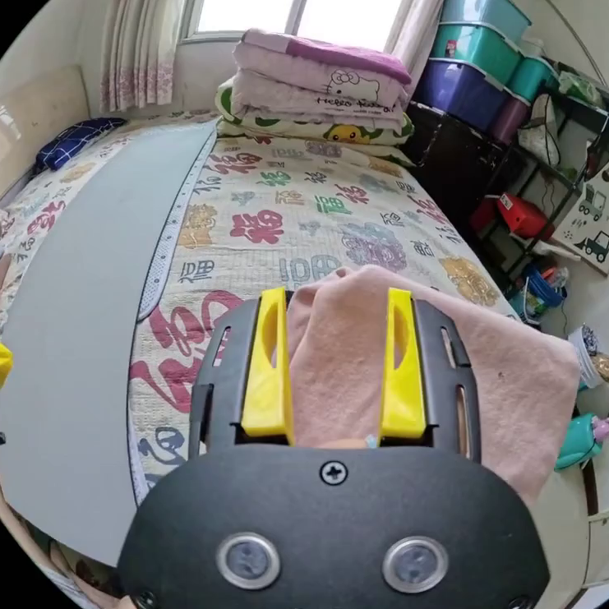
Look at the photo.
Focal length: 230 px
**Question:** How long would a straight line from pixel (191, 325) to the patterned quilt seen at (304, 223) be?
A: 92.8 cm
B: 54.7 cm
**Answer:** B

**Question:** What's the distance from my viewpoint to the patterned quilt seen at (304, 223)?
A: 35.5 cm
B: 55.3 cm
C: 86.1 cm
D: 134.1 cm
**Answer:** C

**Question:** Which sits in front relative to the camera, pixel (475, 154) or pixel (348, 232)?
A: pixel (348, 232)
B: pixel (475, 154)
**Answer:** A

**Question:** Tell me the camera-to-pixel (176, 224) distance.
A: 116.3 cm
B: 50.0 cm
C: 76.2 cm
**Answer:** C

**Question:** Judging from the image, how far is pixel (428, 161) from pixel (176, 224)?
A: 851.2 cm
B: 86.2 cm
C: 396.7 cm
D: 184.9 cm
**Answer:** D

